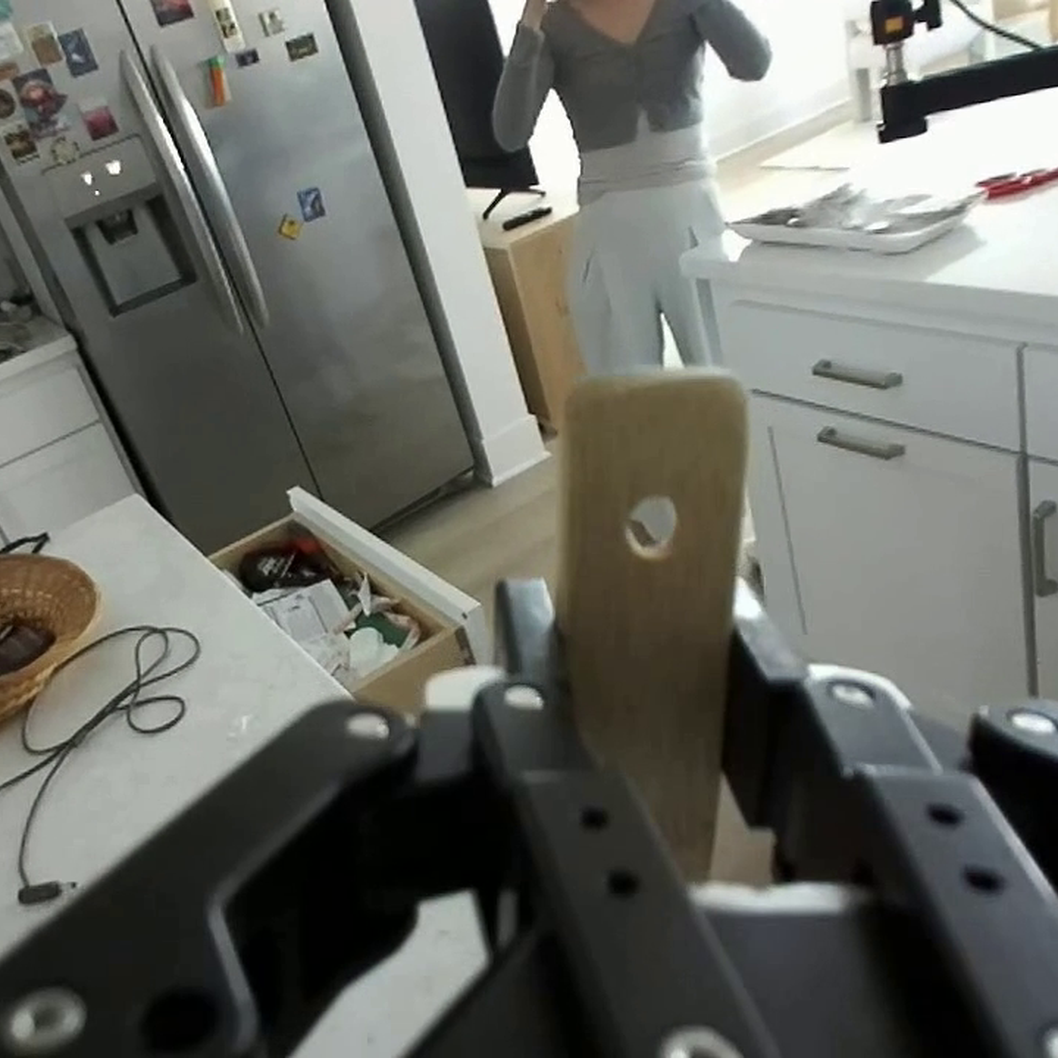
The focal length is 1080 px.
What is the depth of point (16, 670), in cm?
114.7
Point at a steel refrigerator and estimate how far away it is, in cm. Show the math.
Position in the image: (175, 137)
Opposite edges: (52, 295), (381, 172)
Span in pixels = sqrt((381 - 52)^2 + (295 - 172)^2) = 351 px
Actual span ≈ 89.8 cm
Distance = focal length * actual span / span in pixels = 1080 * 89.8 / 351 = 276.3 cm
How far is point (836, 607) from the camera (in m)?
1.932
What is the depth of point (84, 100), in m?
2.432
